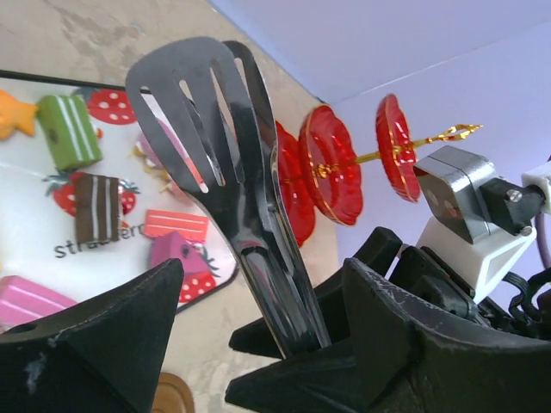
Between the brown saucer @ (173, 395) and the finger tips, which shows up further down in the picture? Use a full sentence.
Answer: The brown saucer @ (173, 395) is further down in the picture.
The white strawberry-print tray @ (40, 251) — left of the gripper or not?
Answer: Yes.
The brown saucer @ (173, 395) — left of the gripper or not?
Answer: Yes.
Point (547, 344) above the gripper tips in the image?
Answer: No.
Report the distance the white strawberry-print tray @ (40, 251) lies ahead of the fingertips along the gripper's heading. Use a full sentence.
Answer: Measured along the approach axis, the fingertips are short of the white strawberry-print tray @ (40, 251) by 9 centimeters.
